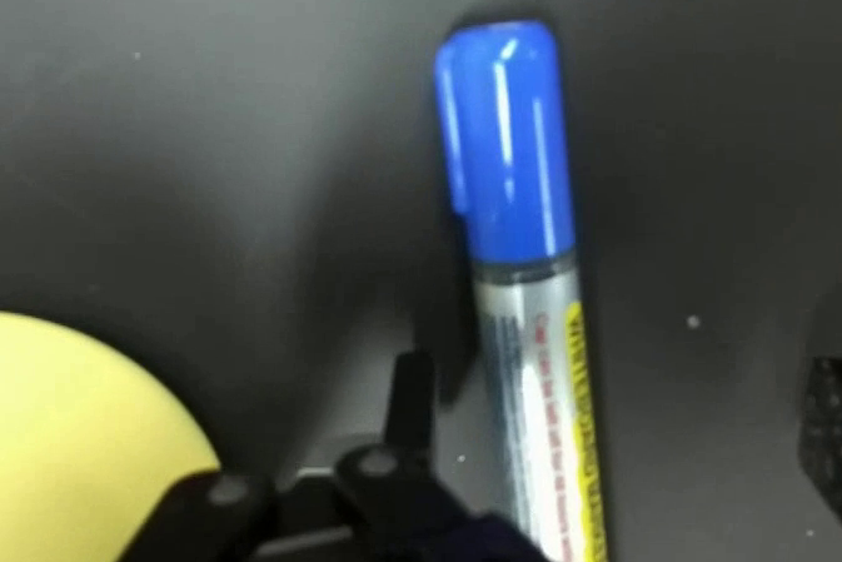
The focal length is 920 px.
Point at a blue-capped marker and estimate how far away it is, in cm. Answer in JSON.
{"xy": [538, 319], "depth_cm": 15.4}
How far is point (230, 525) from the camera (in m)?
0.106
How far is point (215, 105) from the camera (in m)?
0.156
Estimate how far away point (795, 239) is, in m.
0.165
